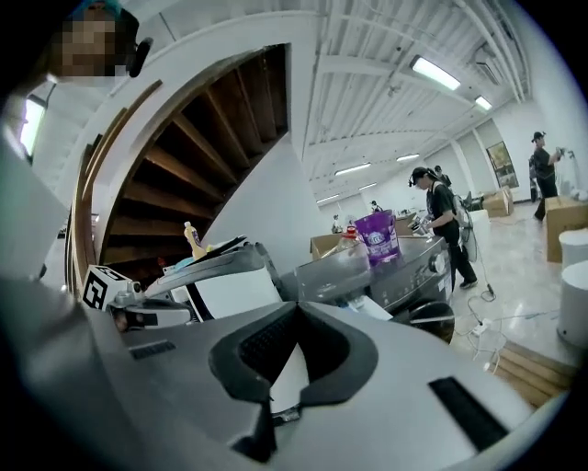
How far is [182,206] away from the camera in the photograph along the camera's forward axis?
1.105m

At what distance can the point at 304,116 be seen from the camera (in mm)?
1389

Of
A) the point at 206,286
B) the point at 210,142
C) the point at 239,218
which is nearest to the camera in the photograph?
the point at 206,286

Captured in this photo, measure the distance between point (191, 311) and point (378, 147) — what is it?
4.597 meters

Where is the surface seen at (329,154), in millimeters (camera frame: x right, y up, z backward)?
(748, 1880, -2937)

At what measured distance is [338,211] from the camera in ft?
19.719

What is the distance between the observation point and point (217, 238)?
165.8cm

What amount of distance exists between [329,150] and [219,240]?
8.604 feet

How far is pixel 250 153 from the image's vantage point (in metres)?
1.586

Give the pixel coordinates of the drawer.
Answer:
(370, 305)

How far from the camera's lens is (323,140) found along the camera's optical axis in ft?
7.833

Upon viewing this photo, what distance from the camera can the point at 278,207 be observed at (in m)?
1.737

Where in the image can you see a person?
(442, 221)

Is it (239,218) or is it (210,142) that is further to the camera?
(239,218)

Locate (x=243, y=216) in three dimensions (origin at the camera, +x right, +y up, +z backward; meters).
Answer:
(-0.673, 0.233, -1.693)

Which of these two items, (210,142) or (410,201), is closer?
(210,142)

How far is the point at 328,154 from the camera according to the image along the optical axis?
292.7cm

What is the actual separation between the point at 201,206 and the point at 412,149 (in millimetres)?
6158

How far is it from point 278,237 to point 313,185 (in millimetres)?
3369
